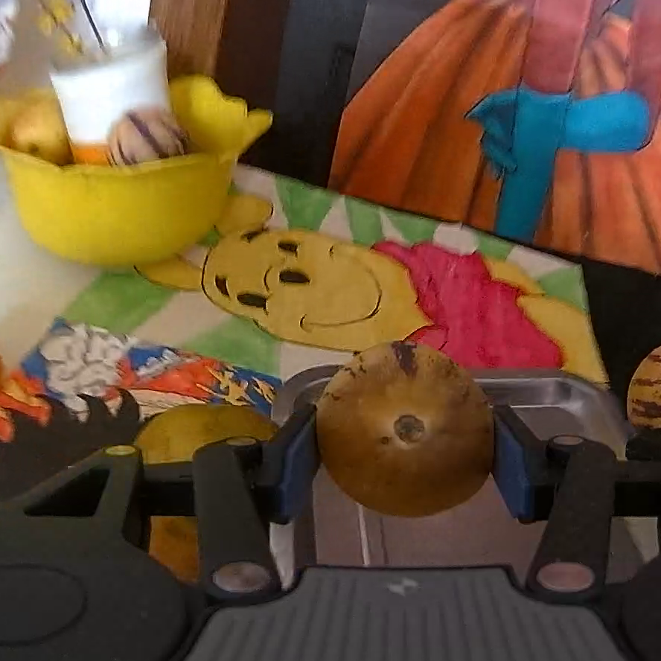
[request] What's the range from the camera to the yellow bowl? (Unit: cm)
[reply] 30.5
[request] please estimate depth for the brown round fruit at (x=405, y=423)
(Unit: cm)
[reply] 11.9
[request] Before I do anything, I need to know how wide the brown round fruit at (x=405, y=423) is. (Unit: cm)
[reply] 4.2
